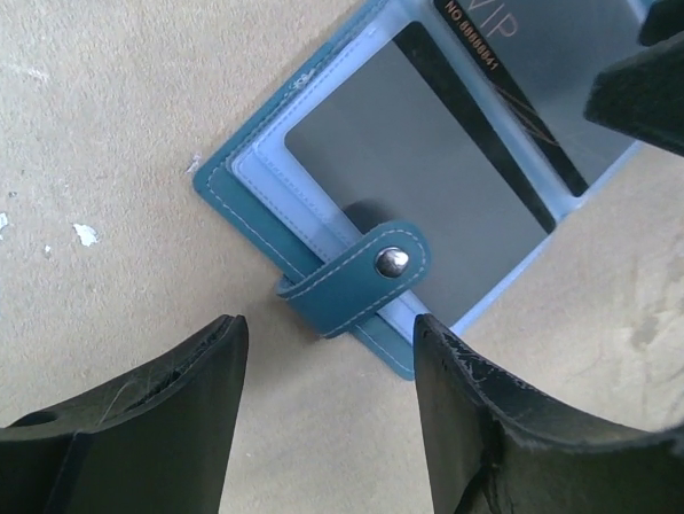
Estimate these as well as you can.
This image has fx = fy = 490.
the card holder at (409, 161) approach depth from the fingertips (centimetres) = 4
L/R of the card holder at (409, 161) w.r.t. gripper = right
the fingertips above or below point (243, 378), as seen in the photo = above
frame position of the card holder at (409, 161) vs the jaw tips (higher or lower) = higher
